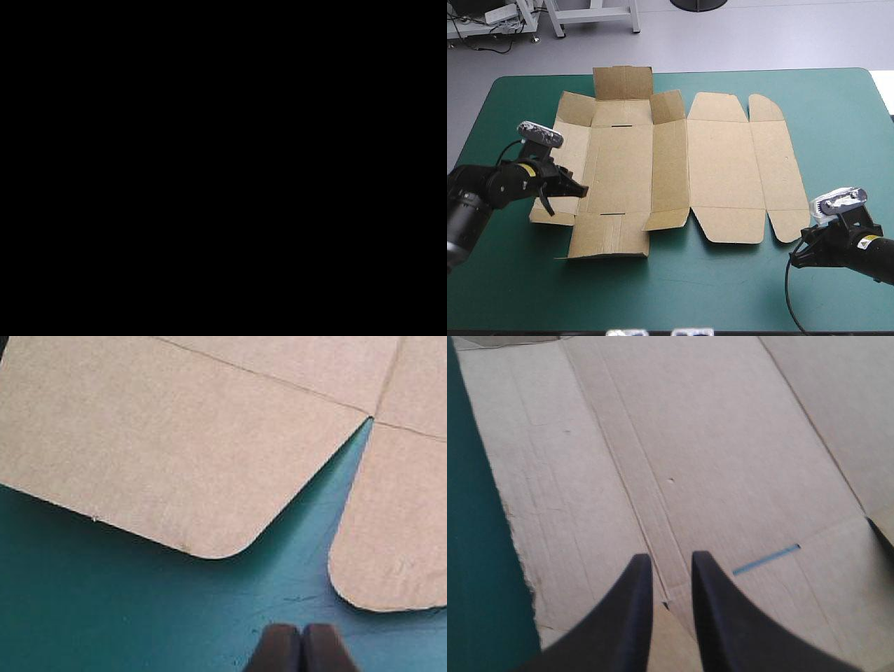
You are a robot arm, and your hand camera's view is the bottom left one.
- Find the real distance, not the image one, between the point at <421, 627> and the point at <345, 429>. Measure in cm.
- roughly 8.8 cm
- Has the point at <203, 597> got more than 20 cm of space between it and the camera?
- yep
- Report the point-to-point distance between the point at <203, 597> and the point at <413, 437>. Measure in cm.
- roughly 11.0 cm
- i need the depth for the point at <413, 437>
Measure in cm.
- roughly 25.7 cm
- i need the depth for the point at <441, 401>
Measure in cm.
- roughly 26.2 cm
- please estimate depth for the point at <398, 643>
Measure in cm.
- roughly 23.7 cm
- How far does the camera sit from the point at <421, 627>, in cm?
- roughly 23.7 cm
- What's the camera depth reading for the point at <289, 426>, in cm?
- roughly 26.7 cm
